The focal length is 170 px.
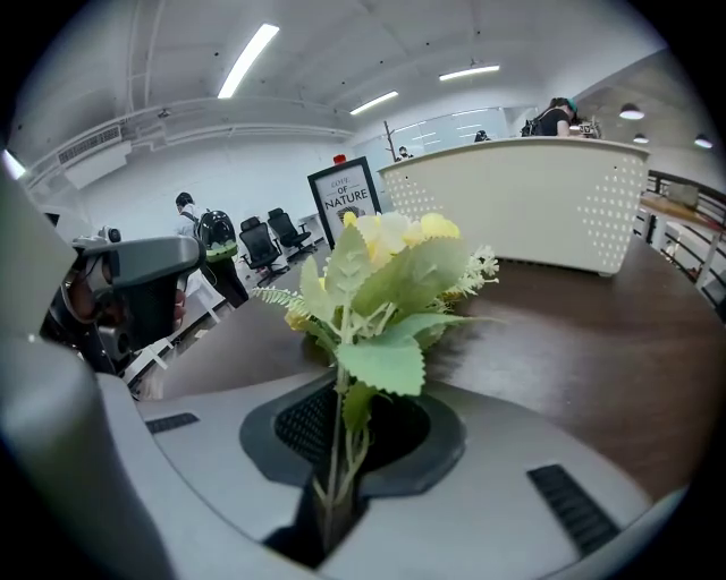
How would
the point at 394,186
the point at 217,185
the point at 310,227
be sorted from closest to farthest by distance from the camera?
the point at 394,186, the point at 217,185, the point at 310,227

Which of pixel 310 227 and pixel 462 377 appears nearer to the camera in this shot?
pixel 462 377

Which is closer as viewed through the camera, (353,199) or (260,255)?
(353,199)

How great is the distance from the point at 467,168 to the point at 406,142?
5422 mm

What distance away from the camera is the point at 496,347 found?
0.103 meters

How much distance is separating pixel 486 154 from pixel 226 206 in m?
3.857

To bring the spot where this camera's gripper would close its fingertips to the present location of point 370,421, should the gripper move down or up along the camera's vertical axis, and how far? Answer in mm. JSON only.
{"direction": "down", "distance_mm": 28}

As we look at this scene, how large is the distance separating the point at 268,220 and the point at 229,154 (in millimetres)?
1622

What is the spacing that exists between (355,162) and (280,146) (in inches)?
176.84

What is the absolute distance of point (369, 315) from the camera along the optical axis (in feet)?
0.313

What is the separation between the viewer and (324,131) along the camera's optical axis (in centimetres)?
370.3

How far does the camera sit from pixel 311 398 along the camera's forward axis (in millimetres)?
69

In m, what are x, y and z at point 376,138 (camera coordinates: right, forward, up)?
(0.481, 4.163, 4.376)

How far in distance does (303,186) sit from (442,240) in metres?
4.677

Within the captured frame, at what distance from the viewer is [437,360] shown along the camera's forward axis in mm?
114

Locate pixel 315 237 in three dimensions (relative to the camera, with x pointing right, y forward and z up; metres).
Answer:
(-1.101, 4.143, 1.220)

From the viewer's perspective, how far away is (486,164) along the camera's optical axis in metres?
0.138

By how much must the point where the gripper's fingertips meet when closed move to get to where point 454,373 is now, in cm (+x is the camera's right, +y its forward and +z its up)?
(7.1, -0.6, -0.7)

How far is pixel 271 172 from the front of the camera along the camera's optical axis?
3.149 meters

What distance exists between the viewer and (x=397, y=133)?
12.421 ft

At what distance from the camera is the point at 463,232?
0.671 ft

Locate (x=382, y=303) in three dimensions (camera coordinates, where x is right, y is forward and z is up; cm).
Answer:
(1.3, 9.4, -1.0)

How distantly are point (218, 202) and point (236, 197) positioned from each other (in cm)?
36.9

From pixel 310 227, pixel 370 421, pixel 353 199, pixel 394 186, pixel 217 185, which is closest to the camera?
pixel 370 421

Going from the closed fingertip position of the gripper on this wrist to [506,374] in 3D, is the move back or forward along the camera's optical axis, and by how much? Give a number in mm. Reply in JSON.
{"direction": "back", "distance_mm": 22}

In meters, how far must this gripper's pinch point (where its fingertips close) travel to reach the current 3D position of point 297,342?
0.093

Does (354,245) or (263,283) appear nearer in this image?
(354,245)
